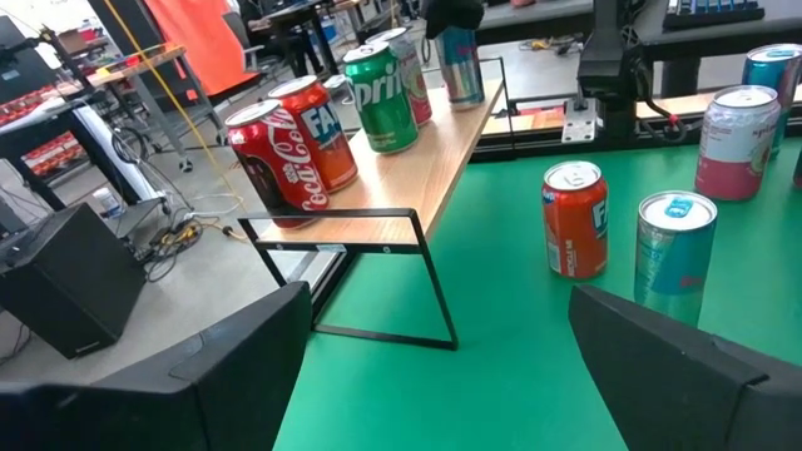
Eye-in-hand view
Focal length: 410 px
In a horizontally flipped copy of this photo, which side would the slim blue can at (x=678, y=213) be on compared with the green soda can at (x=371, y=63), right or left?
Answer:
left
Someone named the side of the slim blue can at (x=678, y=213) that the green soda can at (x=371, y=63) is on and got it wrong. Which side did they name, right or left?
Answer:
right
